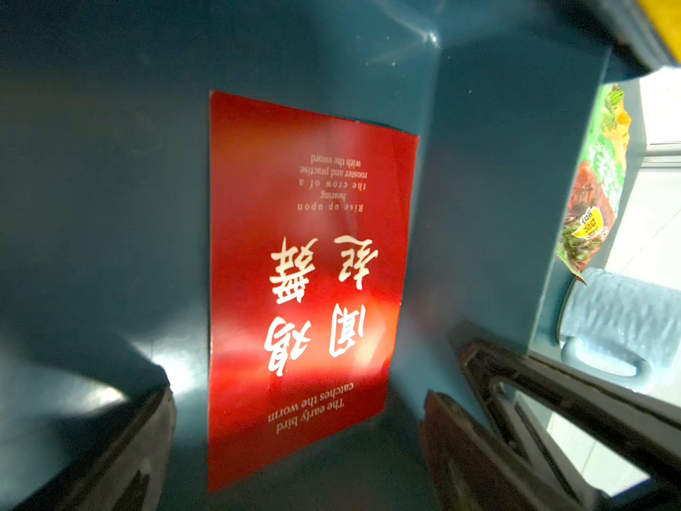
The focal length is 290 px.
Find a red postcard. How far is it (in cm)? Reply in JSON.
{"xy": [313, 178], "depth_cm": 10.5}
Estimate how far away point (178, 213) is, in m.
0.084
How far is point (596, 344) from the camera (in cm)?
30.3
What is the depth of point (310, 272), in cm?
11.2
